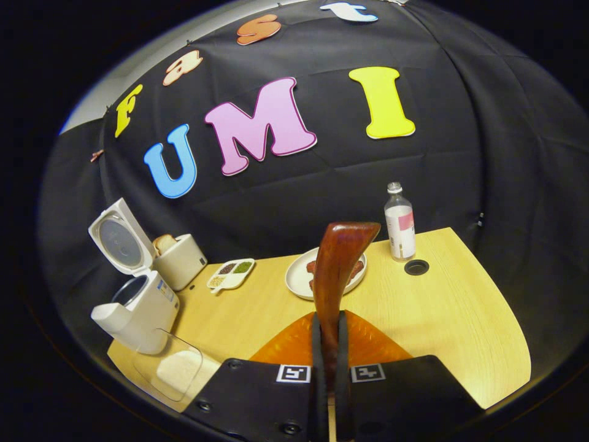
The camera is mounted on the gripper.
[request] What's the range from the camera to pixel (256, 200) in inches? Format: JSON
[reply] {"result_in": 26.9}
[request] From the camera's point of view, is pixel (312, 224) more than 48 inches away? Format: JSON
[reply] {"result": false}
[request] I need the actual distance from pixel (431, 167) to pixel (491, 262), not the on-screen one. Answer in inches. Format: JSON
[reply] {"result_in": 20.0}
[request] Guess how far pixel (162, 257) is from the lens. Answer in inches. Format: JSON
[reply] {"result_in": 22.9}
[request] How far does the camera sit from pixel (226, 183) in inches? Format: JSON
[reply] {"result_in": 26.9}
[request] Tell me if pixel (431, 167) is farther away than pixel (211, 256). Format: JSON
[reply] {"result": false}
